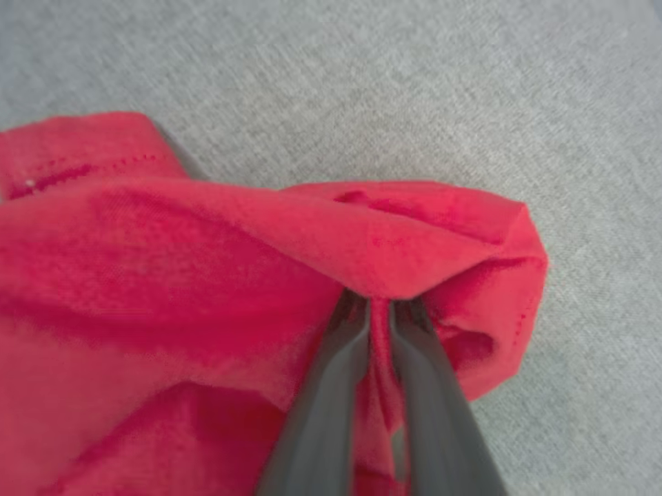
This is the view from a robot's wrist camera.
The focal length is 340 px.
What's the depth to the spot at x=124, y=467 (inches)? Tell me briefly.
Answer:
The spot at x=124, y=467 sits 3.9 inches from the camera.
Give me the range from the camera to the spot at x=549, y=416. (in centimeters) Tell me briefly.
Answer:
The spot at x=549, y=416 is at a depth of 11.1 centimeters.
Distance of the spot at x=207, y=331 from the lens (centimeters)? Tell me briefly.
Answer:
The spot at x=207, y=331 sits 10.4 centimeters from the camera.
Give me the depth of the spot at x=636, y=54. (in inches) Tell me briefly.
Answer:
Relative to the camera, the spot at x=636, y=54 sits at a depth of 4.5 inches.
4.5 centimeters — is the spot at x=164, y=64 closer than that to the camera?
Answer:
no
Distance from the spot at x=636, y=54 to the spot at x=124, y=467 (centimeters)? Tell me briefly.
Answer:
The spot at x=124, y=467 and the spot at x=636, y=54 sit about 22.3 centimeters from each other.
